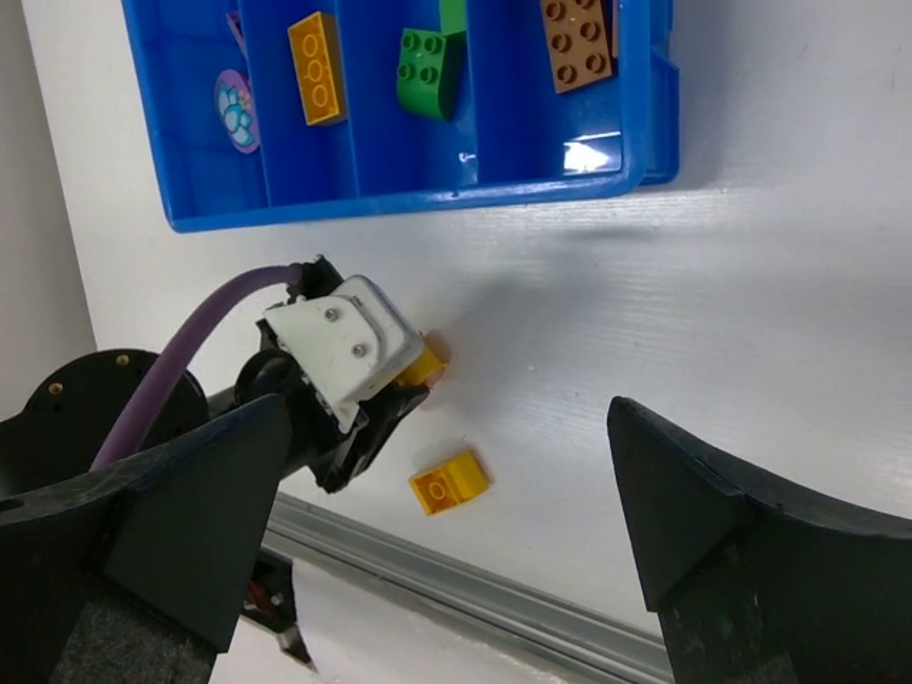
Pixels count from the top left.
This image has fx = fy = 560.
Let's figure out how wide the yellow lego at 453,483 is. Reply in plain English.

I'd estimate 3.0 centimetres.

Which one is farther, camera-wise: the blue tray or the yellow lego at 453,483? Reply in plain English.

The yellow lego is further away.

